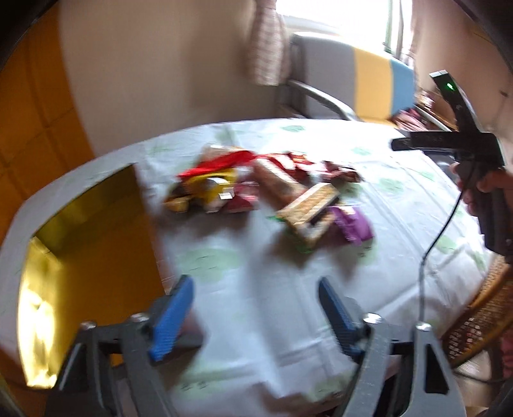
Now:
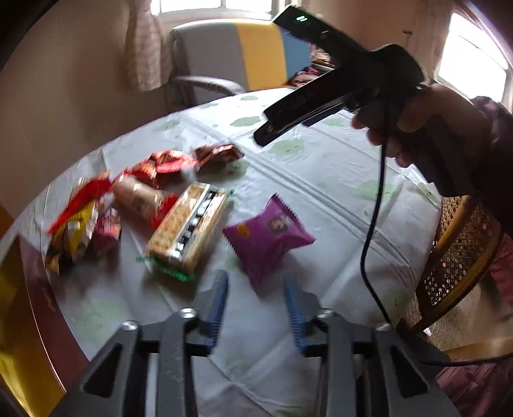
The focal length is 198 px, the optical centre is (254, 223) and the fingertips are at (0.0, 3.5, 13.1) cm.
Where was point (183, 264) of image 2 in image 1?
[306, 240]
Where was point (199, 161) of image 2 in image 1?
[329, 172]
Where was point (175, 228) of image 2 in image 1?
[306, 213]
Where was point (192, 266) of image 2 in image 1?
[312, 244]
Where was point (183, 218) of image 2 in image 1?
[313, 208]
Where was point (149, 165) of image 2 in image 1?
[284, 158]
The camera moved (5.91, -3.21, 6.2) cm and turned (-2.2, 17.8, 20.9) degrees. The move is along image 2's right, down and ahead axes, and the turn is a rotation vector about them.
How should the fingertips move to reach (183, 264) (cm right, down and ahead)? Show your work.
Match in image 1: (306, 240)
Lens distortion: too large to triangulate
Depth by eye: about 15.5 cm
Right of the camera: about -5.9 cm
Down from the camera: about 3.4 cm
From the fingertips = (right, down, depth) - fingertips = (-5.9, 3.4, 15.5) - (0.0, 3.5, 13.1) = (-5.9, -0.1, 2.4) cm
Between the fingers? no
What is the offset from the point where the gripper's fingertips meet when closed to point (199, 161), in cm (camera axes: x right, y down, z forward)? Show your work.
Match in image 1: (329, 172)
Lens distortion: too large to triangulate
Depth by eye: about 24.6 cm
Right of the camera: about -7.3 cm
Down from the camera: about -8.3 cm
From the fingertips = (right, down, depth) - fingertips = (-7.3, -8.3, 24.6) - (0.0, 3.5, 13.1) = (-7.3, -11.8, 11.5) cm
Between the fingers? no
